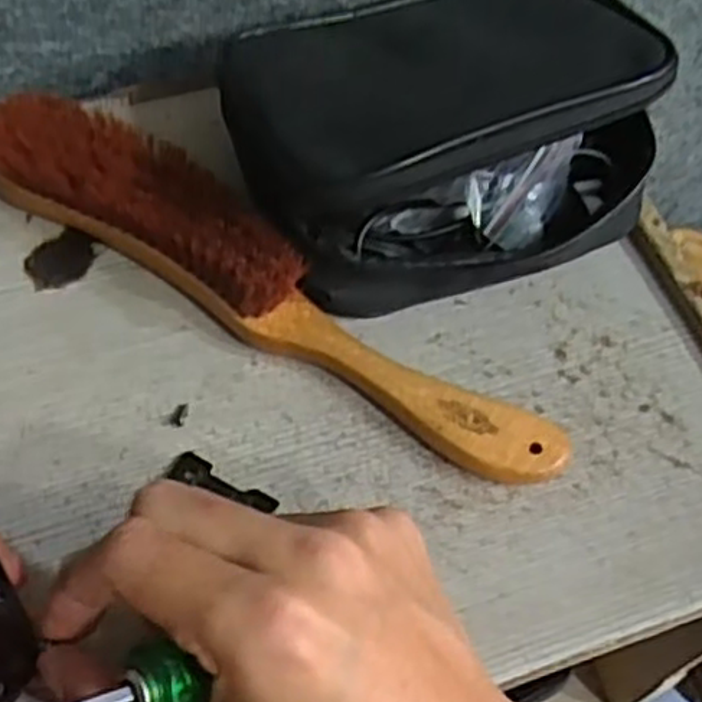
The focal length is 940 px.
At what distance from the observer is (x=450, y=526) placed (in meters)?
0.341

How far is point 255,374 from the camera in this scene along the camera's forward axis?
370 mm

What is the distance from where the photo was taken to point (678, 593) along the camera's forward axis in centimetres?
33.3

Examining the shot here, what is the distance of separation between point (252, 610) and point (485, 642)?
0.374 ft

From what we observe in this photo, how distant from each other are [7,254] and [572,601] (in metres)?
0.264

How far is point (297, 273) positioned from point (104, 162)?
93 millimetres

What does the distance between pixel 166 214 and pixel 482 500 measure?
16.1cm

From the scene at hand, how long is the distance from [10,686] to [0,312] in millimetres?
163

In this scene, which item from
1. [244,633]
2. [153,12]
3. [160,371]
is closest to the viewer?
[244,633]

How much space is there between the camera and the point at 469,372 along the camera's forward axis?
1.232 ft

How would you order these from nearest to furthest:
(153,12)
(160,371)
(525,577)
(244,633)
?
(244,633) < (525,577) < (160,371) < (153,12)

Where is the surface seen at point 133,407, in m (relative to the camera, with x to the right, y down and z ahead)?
(-0.083, 0.021, 0.359)

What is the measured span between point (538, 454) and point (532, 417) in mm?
15

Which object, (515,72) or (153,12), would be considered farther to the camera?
(153,12)

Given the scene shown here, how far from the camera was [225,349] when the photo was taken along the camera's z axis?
37.5 cm

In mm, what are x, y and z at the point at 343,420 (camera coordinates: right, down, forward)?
(-3, 27, 362)

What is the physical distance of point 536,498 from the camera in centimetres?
34.8

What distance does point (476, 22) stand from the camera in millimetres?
382

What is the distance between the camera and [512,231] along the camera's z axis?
38.3cm

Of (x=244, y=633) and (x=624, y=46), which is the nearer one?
(x=244, y=633)

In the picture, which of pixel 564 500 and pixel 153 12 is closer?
pixel 564 500

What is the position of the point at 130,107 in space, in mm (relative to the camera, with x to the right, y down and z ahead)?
(-103, -113, 439)

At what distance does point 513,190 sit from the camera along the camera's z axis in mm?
375
